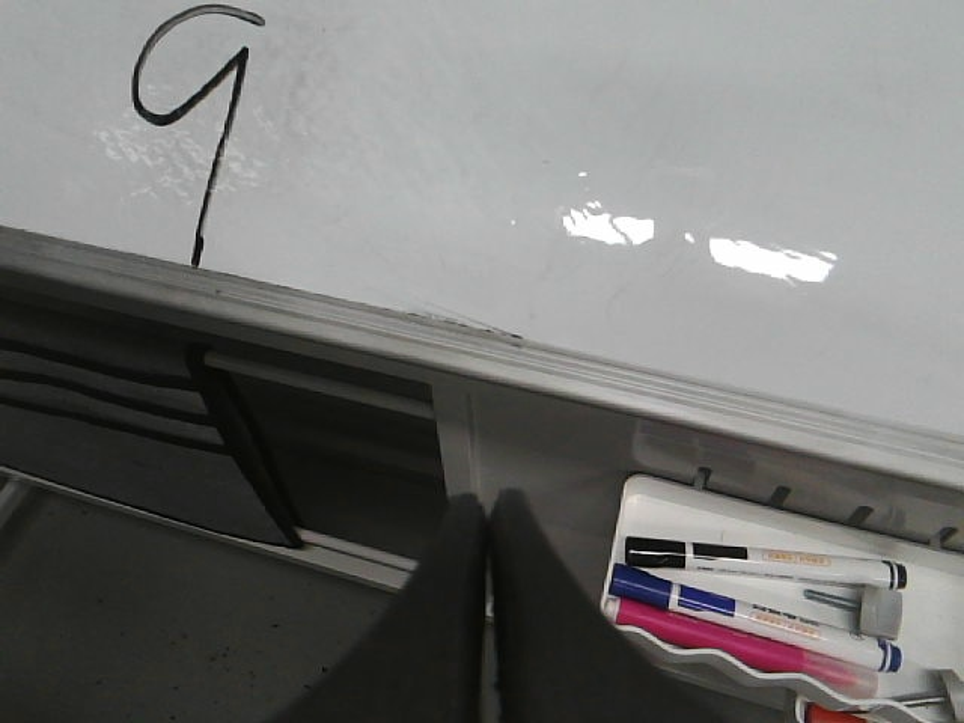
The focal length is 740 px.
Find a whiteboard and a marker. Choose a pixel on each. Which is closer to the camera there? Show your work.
Whiteboard: at (704, 192), depth ≈ 26.7 cm
Marker: at (643, 550), depth ≈ 40.2 cm
Compare the depths: 26.7 < 40.2
Answer: whiteboard
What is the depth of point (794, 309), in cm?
26.8
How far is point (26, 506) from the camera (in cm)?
117.0
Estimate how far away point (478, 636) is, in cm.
7.9
